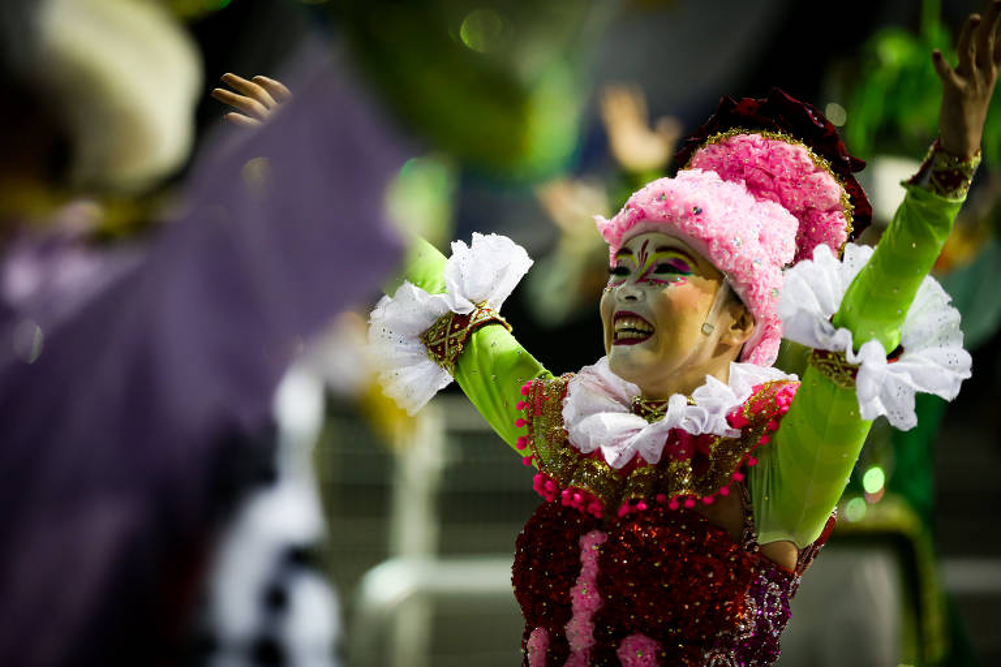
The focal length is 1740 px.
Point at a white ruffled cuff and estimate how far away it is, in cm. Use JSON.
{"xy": [875, 371], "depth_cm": 182.7}
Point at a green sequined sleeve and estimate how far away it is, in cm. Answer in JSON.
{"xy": [833, 407], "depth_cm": 189.2}
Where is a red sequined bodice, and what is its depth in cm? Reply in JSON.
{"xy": [643, 559], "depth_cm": 198.7}
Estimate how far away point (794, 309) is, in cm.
186.7
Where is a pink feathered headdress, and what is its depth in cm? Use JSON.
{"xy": [752, 203], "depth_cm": 208.8}
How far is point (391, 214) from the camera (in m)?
1.326
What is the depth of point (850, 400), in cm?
188.0
